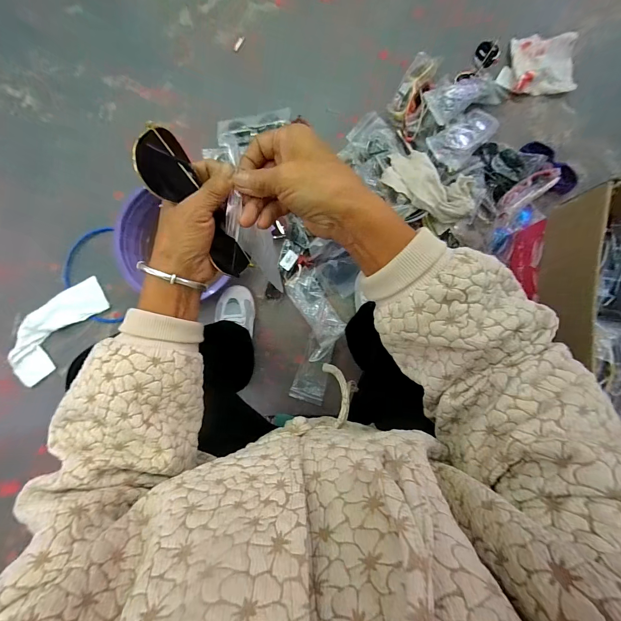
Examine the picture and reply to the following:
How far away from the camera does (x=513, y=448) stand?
0.597ft

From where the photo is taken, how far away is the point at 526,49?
0.753 meters

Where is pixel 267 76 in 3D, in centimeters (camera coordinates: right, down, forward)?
(-11.4, -59.9, 78.2)

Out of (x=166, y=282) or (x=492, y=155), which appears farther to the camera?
(x=492, y=155)

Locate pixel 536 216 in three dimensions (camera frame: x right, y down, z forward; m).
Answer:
(0.526, -0.218, 0.733)

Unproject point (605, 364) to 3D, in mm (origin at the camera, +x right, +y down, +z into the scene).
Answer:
(542, 102, 578)

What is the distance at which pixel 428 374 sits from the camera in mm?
246

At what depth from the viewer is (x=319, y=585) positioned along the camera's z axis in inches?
5.31

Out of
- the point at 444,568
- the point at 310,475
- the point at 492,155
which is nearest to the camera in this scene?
the point at 444,568

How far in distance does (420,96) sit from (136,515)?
0.911 meters

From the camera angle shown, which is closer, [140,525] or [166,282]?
[140,525]

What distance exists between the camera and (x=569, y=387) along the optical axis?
0.677 feet

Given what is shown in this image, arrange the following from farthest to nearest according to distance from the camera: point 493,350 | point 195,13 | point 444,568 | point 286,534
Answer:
point 195,13 > point 493,350 > point 286,534 > point 444,568

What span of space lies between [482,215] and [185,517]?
0.740m

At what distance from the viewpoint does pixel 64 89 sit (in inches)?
32.68

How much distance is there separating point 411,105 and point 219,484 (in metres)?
0.858

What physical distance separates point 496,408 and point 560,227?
1.734 ft

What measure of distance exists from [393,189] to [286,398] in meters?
0.544

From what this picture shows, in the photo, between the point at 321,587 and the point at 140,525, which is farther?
the point at 140,525

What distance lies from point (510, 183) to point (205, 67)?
32.05 inches

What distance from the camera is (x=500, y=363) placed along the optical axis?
228mm

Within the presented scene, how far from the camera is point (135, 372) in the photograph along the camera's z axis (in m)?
0.235

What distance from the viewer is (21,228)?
2.910ft
